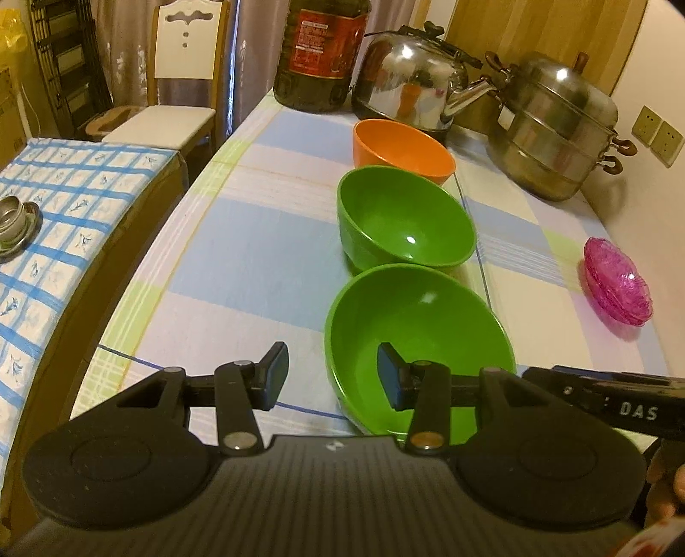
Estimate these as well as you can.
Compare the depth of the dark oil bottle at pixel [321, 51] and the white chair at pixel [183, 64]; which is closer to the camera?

The dark oil bottle is the nearer one.

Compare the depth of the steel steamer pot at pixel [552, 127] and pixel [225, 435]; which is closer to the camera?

Pixel [225, 435] is the nearer one.

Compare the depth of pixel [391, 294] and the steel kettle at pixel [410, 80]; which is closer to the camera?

Pixel [391, 294] is the nearer one.

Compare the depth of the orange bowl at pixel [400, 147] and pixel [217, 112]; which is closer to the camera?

The orange bowl at pixel [400, 147] is the nearer one.

